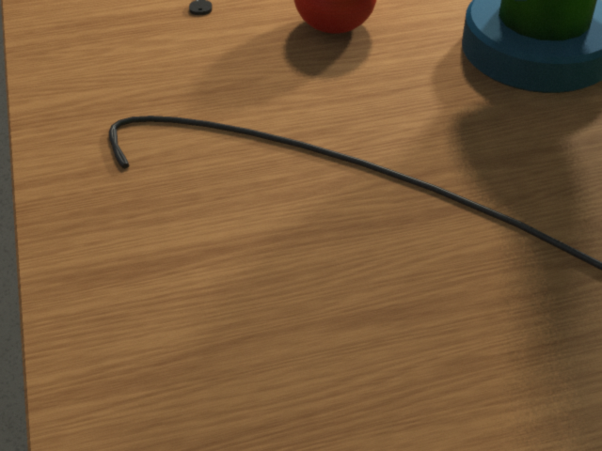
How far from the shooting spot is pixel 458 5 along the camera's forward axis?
32.32 inches

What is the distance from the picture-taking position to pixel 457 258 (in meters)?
0.58

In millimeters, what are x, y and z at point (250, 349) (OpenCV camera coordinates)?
(-30, 75, 525)

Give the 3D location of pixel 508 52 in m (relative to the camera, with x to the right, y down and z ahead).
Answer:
(0.168, -0.141, 0.703)

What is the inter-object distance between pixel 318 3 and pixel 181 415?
398 mm

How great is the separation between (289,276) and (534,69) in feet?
0.94

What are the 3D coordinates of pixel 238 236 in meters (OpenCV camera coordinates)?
(-0.043, 0.007, 0.596)

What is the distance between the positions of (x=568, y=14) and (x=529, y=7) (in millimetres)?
32

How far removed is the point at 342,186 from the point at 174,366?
19.4cm

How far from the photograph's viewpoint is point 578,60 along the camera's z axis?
2.278 feet

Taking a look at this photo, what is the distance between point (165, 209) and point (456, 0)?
383mm

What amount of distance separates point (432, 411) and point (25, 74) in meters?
0.46

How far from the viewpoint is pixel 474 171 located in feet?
2.12

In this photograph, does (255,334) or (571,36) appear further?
(571,36)

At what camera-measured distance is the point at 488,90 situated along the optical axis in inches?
28.35

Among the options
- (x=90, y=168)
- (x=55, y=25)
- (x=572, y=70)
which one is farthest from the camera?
(x=55, y=25)

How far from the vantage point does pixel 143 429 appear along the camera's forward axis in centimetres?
48.4

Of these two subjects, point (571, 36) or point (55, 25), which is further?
point (55, 25)

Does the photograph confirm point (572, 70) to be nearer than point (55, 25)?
Yes

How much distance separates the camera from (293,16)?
806mm

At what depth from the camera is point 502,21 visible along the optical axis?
0.73 meters

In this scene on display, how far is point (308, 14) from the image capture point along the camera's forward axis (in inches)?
29.71

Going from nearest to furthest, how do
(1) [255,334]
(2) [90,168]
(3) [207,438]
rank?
(3) [207,438] < (1) [255,334] < (2) [90,168]
